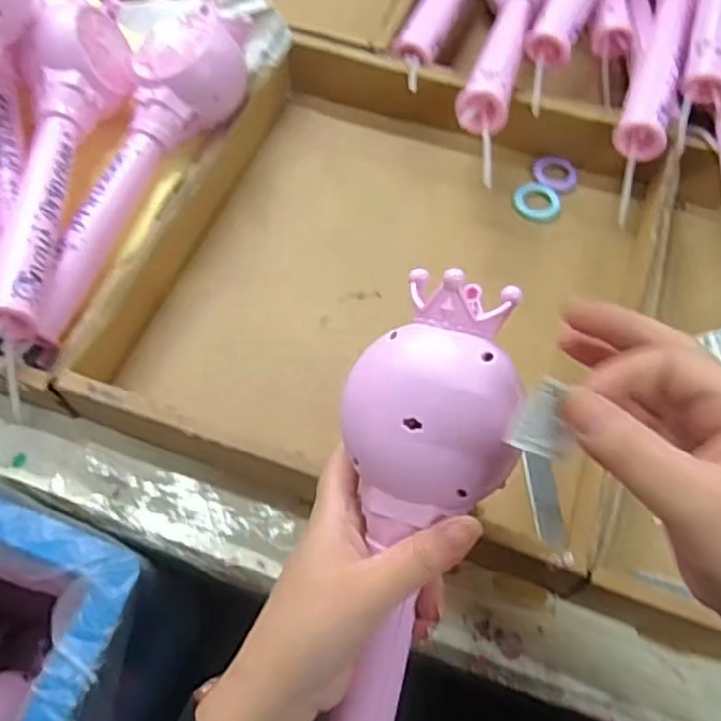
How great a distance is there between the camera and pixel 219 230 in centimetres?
57.2

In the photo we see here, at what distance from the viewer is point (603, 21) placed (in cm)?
60.2

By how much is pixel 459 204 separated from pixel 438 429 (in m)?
0.325

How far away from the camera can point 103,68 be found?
0.534 m

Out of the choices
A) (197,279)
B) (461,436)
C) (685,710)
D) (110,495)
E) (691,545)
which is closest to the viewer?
(691,545)

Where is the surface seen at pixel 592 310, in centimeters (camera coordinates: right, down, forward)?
(9.9, -2.1, 29.9)

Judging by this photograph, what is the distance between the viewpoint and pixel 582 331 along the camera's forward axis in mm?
300

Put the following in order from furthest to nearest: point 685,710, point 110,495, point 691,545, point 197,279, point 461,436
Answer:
point 197,279, point 110,495, point 685,710, point 461,436, point 691,545

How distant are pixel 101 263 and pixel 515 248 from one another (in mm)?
321

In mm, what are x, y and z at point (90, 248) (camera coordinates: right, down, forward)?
(-191, -79, 493)

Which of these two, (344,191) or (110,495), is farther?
(344,191)

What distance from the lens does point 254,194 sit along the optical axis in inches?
23.18

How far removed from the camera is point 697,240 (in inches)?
22.30

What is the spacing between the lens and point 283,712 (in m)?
0.303

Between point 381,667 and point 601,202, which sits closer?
point 381,667

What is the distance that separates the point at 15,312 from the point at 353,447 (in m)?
0.248

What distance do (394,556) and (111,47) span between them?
453mm

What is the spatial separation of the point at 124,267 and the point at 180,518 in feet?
0.598

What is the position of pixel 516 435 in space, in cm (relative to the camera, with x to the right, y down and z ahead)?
(5.9, 2.8, 26.3)

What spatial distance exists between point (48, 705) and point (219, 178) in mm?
387

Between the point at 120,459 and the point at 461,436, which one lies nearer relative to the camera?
the point at 461,436

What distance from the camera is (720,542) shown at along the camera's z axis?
23.2 centimetres

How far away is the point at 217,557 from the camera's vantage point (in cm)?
44.5
